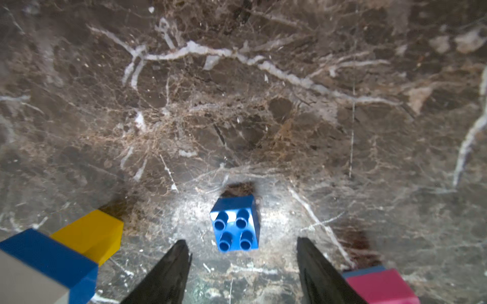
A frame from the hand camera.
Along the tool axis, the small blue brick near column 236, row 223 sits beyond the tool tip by 2.3 centimeters.
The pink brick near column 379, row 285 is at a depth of 10.7 centimeters.
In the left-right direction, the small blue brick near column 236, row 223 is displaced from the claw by 0.5 centimeters to the left.
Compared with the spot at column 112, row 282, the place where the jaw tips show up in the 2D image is higher.
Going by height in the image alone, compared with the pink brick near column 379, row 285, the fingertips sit higher.
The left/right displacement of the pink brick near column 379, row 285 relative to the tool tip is 8.6 centimeters to the right.
